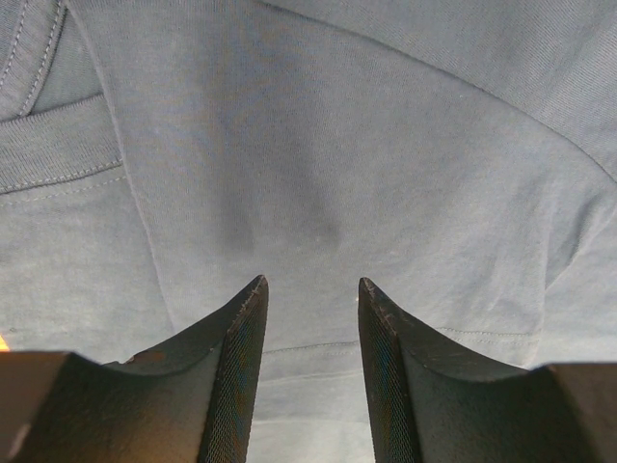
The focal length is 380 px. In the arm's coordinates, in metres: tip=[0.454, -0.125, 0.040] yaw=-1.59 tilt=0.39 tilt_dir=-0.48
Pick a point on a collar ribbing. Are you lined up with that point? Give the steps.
Collar ribbing: at (58, 145)
Where the gripper would land: (302, 249)
Gap right in the picture: about -0.087 m
Gap up in the picture: about 0.053 m
Picture right, in the arm's axes = (cos(yaw), sin(yaw)) = (cos(-1.59), sin(-1.59)) = (-0.019, -1.000)
Picture up, in the arm's axes = (-sin(yaw), cos(yaw)) = (1.000, -0.019)
Move = gap right * picture right + gap up * picture up = -0.087 * (-0.019, -1.000) + 0.053 * (1.000, -0.019) = (0.055, 0.086) m
New position = tip + move = (0.454, -0.125) + (0.055, 0.086) = (0.509, -0.039) m
Distance to move = sqrt(0.055^2 + 0.086^2) = 0.102 m
Lined up (within 0.02 m)? 0.102 >= 0.02, so no
